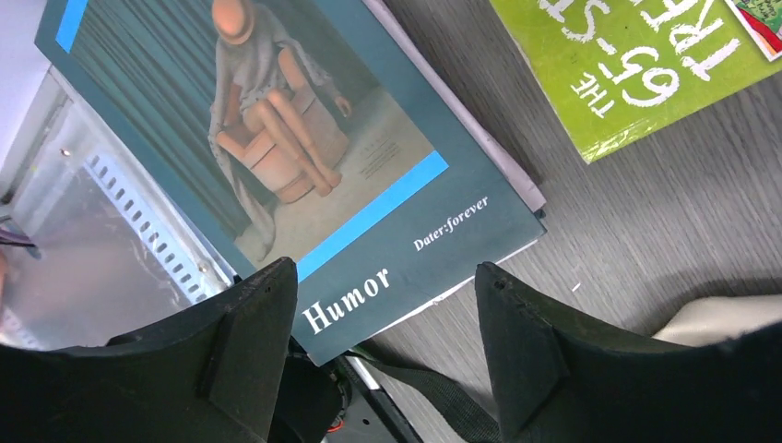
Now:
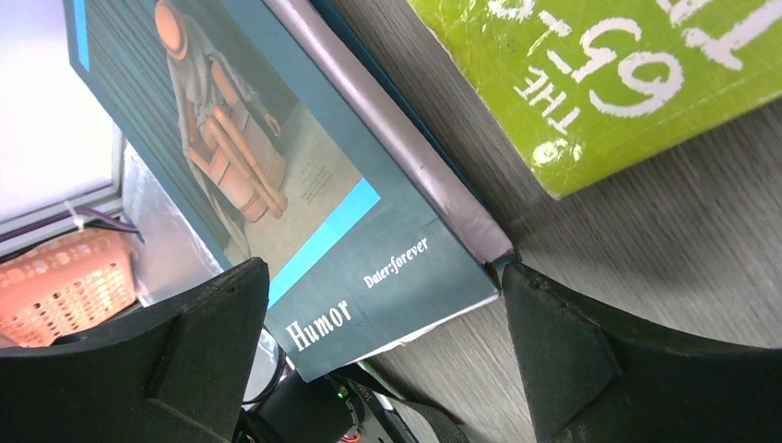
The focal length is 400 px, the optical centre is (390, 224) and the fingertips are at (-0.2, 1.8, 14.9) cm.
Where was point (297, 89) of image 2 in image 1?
[380, 74]
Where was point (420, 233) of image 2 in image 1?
[483, 193]
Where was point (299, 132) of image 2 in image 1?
[373, 113]
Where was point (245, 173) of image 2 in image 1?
[294, 154]
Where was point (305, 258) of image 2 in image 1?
[348, 233]
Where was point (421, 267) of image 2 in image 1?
[477, 223]
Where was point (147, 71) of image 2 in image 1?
[179, 54]
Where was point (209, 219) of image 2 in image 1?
[223, 206]
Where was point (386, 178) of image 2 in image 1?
[458, 148]
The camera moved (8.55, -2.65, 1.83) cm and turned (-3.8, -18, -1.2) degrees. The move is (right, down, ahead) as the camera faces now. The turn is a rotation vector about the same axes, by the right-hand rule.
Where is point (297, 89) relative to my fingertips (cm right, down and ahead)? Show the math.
In image 1: (380, 74)
Lens distortion: small
Corrected for the turn = (380, 74) rotated by (3.8, 18, 1.2) degrees = (514, 36)
Disparity in x = 514 - 297 = 217 px
Pixels from centre = 514 - 390 = 124 px
Depth = (focal length × move right - pixels from centre × move ahead) / disparity = (400 × 8.55 - 124 × 1.83) / 217 = (3420 - 226.92) / 217 = 3193.08 / 217 = 14.7 cm
Right of the camera = (x - centre x) × depth / focal length = (297 - 390) × 14.7 / 400 = -3.4 cm
Down from the camera = (y - centre y) × depth / focal length = (89 - 224) × 14.7 / 400 = -5.0 cm
Offset = (right, down, depth) - fingertips = (-3.4, -5.0, 14.7) - (-0.2, 1.8, 14.9) = (-3.2, -6.8, -0.2) cm
Between the fingers? no
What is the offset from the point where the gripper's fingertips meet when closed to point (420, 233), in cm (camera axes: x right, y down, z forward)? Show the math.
In image 1: (483, 193)
Lens distortion: small
Corrected for the turn = (483, 193) rotated by (3.8, 18, 1.2) degrees = (634, 163)
Disparity in x = 634 - 420 = 214 px
Pixels from centre = 634 - 390 = 244 px
Depth = (focal length × move right - pixels from centre × move ahead) / disparity = (400 × 8.55 - 244 × 1.83) / 214 = (3420 - 446.52) / 214 = 2973.48 / 214 = 13.9 cm
Right of the camera = (x - centre x) × depth / focal length = (420 - 390) × 13.9 / 400 = 1.0 cm
Down from the camera = (y - centre y) × depth / focal length = (233 - 224) × 13.9 / 400 = 0.3 cm
Offset = (right, down, depth) - fingertips = (1.0, 0.3, 13.9) - (-0.2, 1.8, 14.9) = (1.2, -1.5, -1.0) cm
Between the fingers? maybe
